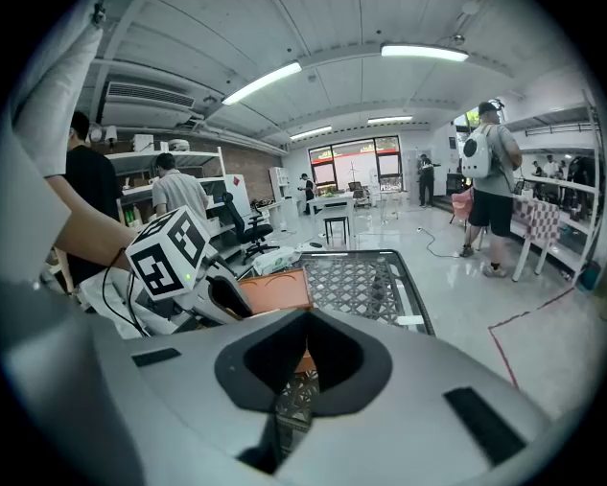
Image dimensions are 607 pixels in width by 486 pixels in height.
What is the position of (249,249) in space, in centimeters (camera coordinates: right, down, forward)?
(-100.7, 12.9, 263.2)

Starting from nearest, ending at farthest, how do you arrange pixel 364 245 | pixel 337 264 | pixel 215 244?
pixel 337 264
pixel 364 245
pixel 215 244

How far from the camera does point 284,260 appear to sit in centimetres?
57.3

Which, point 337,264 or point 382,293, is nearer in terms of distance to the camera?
point 382,293

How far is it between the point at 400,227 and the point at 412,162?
3029 millimetres

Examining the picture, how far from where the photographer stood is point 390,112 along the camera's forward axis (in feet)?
8.585

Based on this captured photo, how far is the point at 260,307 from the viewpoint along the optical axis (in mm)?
294

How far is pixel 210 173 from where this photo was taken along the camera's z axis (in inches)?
101.54

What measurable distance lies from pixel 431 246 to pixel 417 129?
4517 millimetres

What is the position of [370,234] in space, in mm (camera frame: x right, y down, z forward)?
(1241, -156, 2525)

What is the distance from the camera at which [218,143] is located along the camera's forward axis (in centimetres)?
267.3

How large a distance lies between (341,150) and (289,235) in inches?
137.97

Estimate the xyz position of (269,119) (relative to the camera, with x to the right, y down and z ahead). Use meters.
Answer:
(-0.857, -3.064, 2.882)

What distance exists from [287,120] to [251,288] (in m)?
4.306

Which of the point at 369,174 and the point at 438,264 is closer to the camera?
the point at 438,264

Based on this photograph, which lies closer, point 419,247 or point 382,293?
point 382,293

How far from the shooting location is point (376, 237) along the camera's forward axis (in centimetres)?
235.5

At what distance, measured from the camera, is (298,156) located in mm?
4688

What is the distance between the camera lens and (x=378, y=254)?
0.538 meters

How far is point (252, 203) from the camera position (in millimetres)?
3409

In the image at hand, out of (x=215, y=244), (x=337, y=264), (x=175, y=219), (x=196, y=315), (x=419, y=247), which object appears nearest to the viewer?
(x=175, y=219)

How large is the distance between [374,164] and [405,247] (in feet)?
12.238

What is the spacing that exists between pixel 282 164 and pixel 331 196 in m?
3.939
